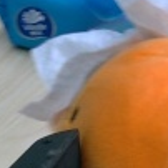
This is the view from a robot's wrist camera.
Taking depth into account, point (x=77, y=19) and point (x=132, y=105) are 22.6 centimeters apart.
Relative to the camera, point (x=78, y=63) is deeper than point (x=132, y=105) by 5.1 centimeters.
Seen from the camera, point (x=162, y=142) lies at a depth of 8.2 centimeters.
